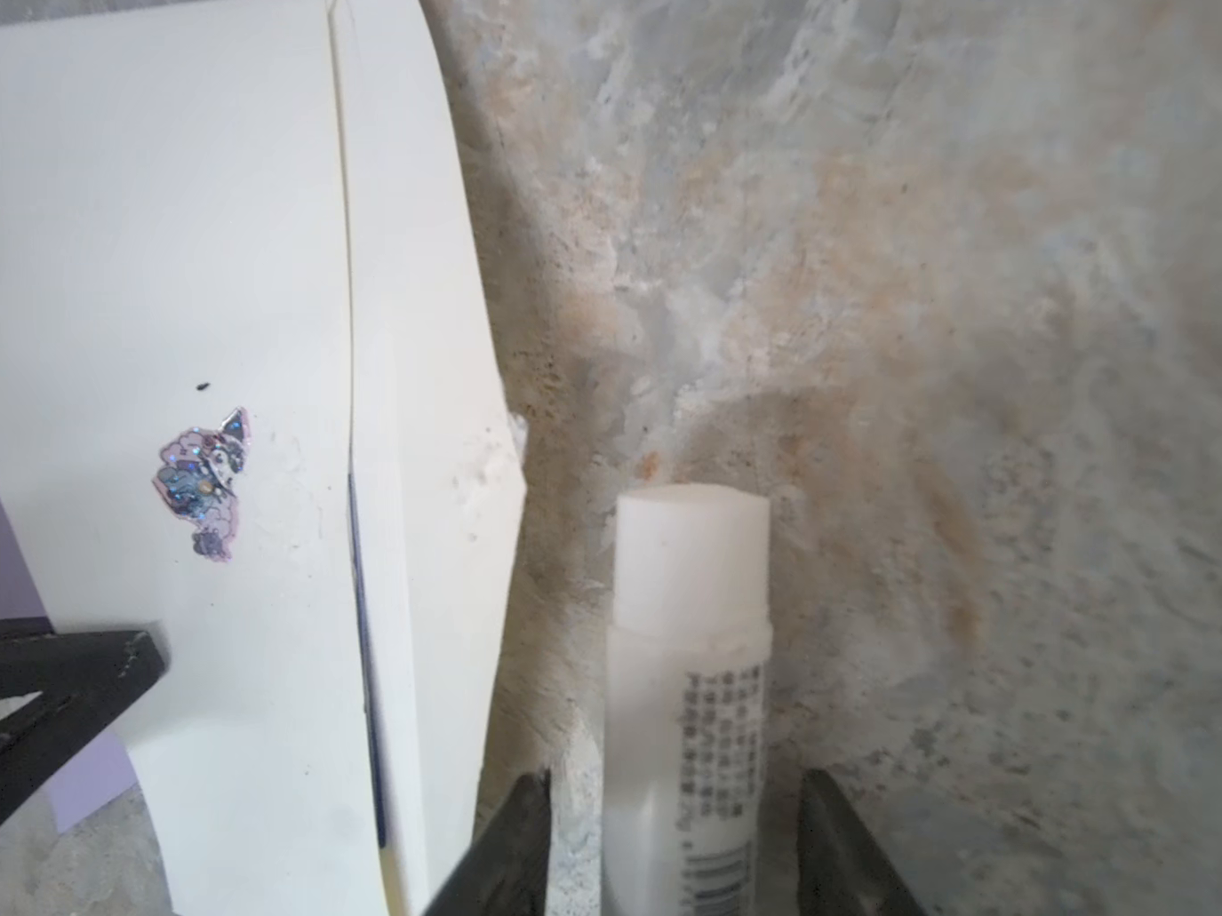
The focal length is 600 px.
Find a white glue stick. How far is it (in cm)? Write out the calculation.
Pixel: (699, 750)
Endpoints: (605, 720), (762, 724)
Apparent size = √((762 − 605)² + (724 − 720)²) = 157 px
Actual size ≈ 2.1 cm
Distance from the camera = focal length × actual size ÷ apparent size = 600 × 2.1 ÷ 157 = 8.0 cm
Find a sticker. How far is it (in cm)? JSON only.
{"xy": [207, 454], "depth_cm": 15.5}
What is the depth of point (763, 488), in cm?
10.0
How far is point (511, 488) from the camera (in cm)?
12.3
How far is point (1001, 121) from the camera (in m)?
0.084
